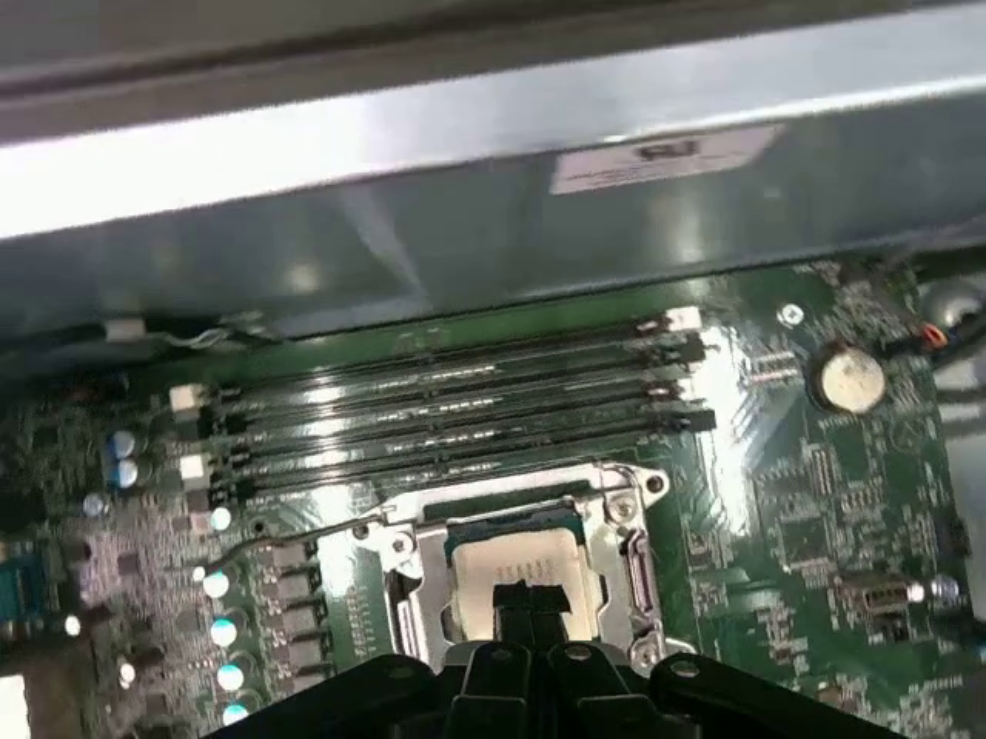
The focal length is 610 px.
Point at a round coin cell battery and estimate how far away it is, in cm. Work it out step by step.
Position in the image: (843, 374)
Opposite edges: (814, 380), (886, 380)
Apparent size = 886 - 814 = 72 px
Real size ≈ 2.3 cm
Distance from the camera = focal length · real size / apparent size = 610 · 2.3 / 72 = 19.5 cm
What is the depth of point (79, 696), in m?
0.19
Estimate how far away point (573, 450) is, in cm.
19.5
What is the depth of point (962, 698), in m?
0.20
